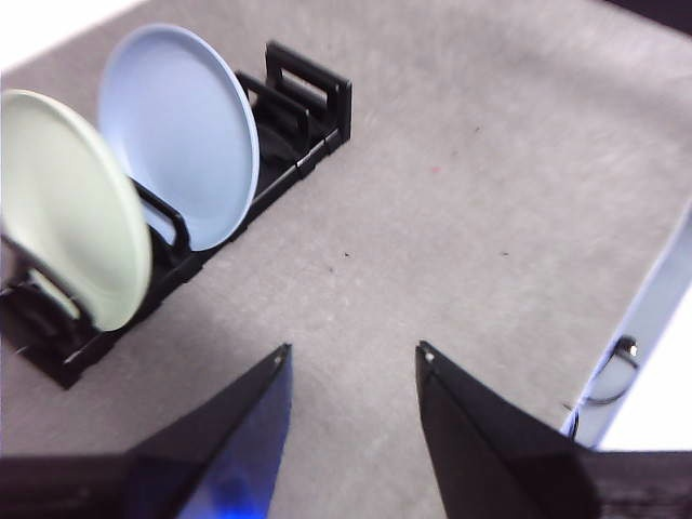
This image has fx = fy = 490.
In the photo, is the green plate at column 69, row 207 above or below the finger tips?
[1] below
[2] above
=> [2]
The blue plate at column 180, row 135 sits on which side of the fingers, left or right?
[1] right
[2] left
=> [2]
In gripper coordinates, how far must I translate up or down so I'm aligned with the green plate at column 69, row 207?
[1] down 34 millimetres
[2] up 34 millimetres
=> [1]
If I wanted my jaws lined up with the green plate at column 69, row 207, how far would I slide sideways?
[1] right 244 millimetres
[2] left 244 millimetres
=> [2]
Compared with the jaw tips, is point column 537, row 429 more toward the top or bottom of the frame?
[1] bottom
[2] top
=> [1]
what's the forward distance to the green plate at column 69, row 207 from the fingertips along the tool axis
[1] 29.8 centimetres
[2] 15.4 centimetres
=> [1]
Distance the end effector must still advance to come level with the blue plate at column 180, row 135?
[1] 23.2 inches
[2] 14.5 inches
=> [2]
